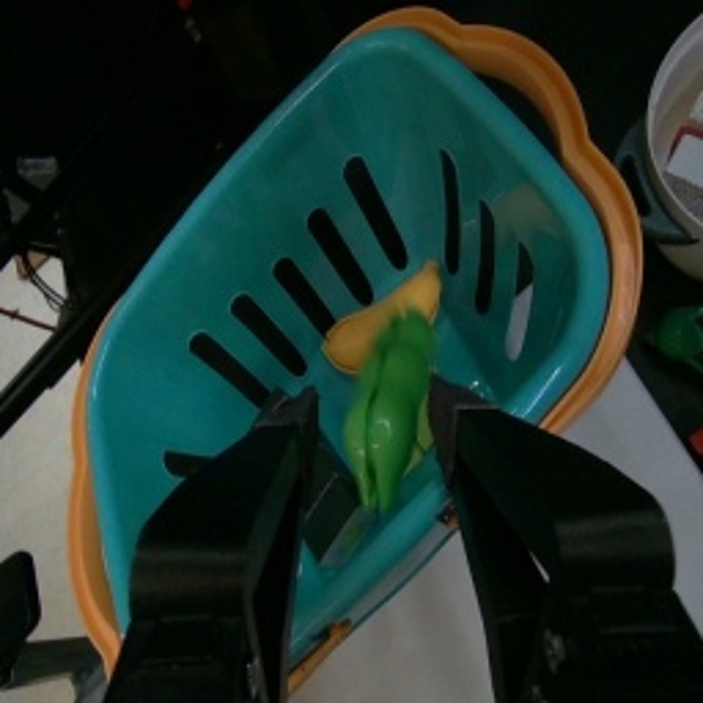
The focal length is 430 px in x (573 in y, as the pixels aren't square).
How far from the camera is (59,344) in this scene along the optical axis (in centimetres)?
37.5

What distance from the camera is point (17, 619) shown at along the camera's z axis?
1.213 ft

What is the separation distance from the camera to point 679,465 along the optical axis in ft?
0.768

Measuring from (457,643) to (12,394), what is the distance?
396 millimetres

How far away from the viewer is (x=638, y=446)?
24.1 centimetres

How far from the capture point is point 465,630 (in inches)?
9.61

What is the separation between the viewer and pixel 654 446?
239 millimetres

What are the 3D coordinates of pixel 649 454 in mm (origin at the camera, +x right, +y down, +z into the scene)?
(165, 44, 238)

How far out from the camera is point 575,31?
32.8 cm

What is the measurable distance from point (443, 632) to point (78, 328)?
0.347 m

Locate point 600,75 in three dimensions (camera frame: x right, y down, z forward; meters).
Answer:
(0.181, -0.151, 0.314)

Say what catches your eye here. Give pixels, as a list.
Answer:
- pea [391, 413]
- basket [248, 303]

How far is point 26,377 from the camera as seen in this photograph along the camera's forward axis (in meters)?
0.376
